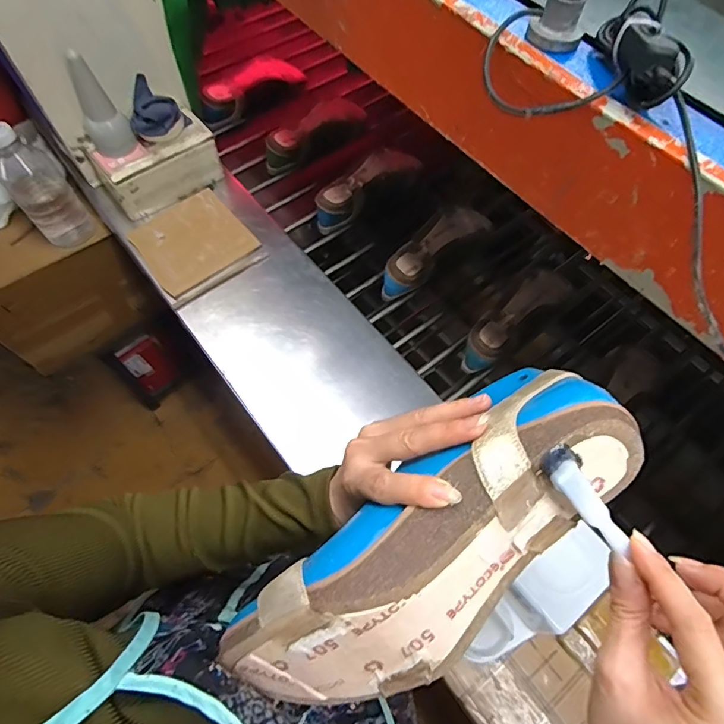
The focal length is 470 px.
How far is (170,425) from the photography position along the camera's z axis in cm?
159.1

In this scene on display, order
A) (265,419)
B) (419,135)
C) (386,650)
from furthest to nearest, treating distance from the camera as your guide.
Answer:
(419,135) > (265,419) > (386,650)

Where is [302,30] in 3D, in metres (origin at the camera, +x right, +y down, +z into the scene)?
(-0.156, -0.874, 1.249)

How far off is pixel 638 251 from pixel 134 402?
1.558 meters

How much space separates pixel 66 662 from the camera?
205mm

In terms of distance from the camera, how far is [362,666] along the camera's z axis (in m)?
0.252

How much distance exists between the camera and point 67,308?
41.12 inches

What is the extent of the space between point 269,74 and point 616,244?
39.76 inches

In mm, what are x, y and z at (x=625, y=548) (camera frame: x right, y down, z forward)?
(135, 95, 243)

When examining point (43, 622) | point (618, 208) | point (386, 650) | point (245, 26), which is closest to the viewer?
point (43, 622)

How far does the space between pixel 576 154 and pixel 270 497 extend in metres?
0.336

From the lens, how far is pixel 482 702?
54.3 cm

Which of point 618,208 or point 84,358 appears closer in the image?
point 618,208

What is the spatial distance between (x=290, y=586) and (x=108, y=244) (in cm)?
96.3

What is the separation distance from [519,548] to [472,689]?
1.336ft

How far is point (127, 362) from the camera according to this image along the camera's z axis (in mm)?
1351

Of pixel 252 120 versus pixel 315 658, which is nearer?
pixel 315 658

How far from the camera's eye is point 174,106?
803 mm

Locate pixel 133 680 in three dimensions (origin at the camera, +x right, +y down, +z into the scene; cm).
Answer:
(-10.3, 14.4, 21.4)

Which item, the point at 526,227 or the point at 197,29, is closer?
the point at 197,29

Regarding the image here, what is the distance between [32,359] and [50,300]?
17.7 centimetres

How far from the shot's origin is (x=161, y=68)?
2.704 ft

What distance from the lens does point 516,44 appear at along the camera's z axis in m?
0.324
